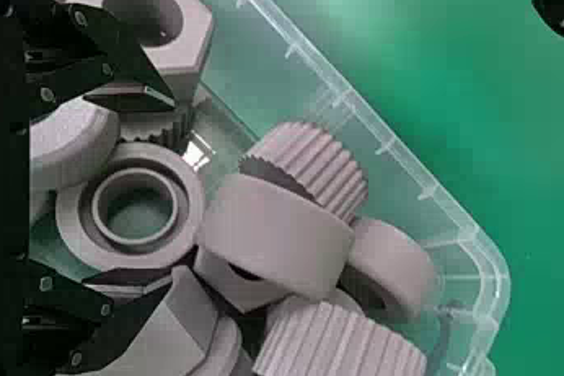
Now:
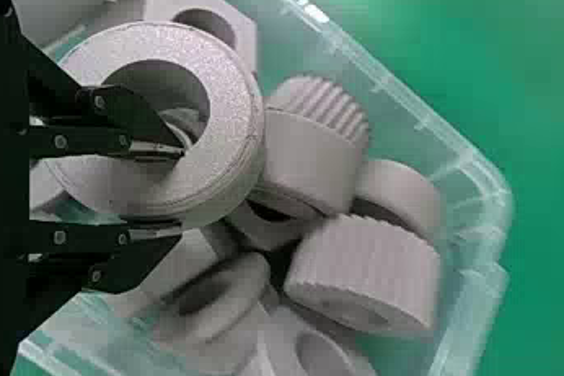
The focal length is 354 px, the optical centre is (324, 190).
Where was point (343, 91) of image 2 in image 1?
[342, 146]
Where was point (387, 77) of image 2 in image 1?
[393, 140]
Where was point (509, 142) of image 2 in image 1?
[512, 192]
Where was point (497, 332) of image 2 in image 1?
out of view
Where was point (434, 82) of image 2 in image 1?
[442, 121]
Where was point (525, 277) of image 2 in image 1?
[512, 340]
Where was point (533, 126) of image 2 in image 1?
[539, 176]
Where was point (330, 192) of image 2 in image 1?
[312, 279]
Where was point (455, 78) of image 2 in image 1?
[465, 119]
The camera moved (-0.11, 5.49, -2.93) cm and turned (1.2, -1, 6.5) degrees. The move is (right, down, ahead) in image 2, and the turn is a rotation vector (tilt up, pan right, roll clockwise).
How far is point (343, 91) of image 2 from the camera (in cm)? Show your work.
Same point in image 1: (342, 146)
Lens distortion: small
Corrected for the turn = (342, 146) rotated by (-1.2, 1, -6.5) degrees = (343, 151)
Shift in y = 151 − 91 = 60 px
Pixels from centre = 151 − 190 = -39 px
Depth = (focal length × move down − pixels from centre × move ahead) / shift = (354 × 5.49 − (-39) × (-2.93)) / 60 = (1943.46 − 114.27) / 60 = 1829.19 / 60 = 30.5 cm
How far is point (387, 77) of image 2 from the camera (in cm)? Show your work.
Same point in image 1: (393, 140)
Lens distortion: small
Corrected for the turn = (393, 140) rotated by (-1.2, 1, -6.5) degrees = (394, 140)
Shift in y = 140 − 77 = 63 px
Pixels from centre = 140 − 190 = -50 px
Depth = (focal length × move down − pixels from centre × move ahead) / shift = (354 × 5.49 − (-50) × (-2.93)) / 63 = (1943.46 − 146.5) / 63 = 1796.96 / 63 = 28.5 cm
